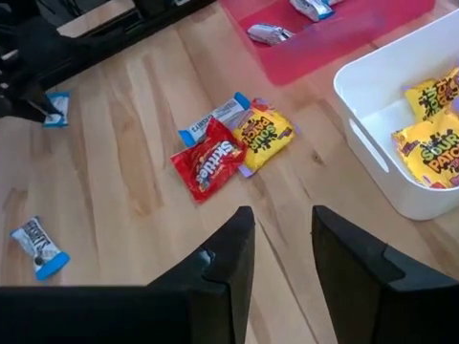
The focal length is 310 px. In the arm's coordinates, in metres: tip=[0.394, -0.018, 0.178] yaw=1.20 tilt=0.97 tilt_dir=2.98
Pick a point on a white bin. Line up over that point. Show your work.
White bin: pixel (453, 105)
Going straight down, the gripper lands at: (336, 308)
Offset right in the image ≈ 0.129 m
Offset up in the image ≈ 0.160 m
Image right, in the arm's axes = (cos(yaw), sin(yaw)) = (cos(1.20), sin(1.20)) = (0.362, 0.932)
Image up, in the arm's axes = (-sin(yaw), cos(yaw)) = (-0.932, 0.362)
Move = offset right × image right + offset up × image up = 0.129 × (0.362, 0.932) + 0.160 × (-0.932, 0.362) = (-0.102, 0.178) m
New position = tip + move = (0.394, -0.018) + (-0.102, 0.178) = (0.292, 0.160) m
Distance to move = √((-0.102)² + 0.178²) = 0.205 m
Lined up before the move (within 0.02 m)? 0.205 ≥ 0.02, so no
